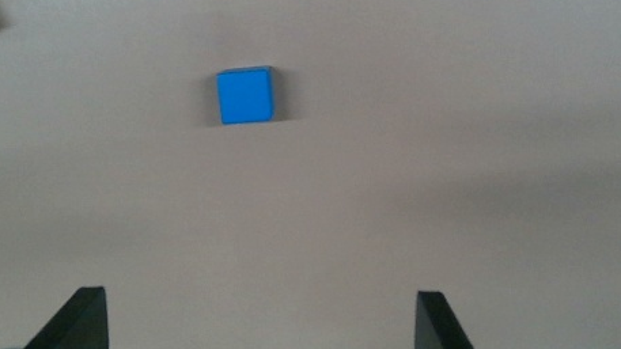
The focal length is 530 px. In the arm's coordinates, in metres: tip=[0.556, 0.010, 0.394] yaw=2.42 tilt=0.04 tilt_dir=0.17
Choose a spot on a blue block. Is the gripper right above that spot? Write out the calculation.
Blue block: pixel (246, 90)
Going straight down, the gripper lands at: (298, 113)
Error right in the image: about -0.047 m
Error up in the image: about 0.031 m
Image right, in the arm's axes = (cos(yaw), sin(yaw)) = (cos(2.42), sin(2.42)) = (-0.751, 0.661)
Image up, in the arm's axes = (-sin(yaw), cos(yaw)) = (-0.661, -0.751)
Move = error right * image right + error up * image up = -0.047 * (-0.751, 0.661) + 0.031 * (-0.661, -0.751) = (0.015, -0.054) m
Goal = tip + move = (0.556, 0.010) + (0.015, -0.054) = (0.571, -0.044) m
Distance to move = sqrt(0.015^2 + (-0.054)^2) = 0.056 m
Lined up (within 0.02 m)? 0.056 >= 0.02, so no
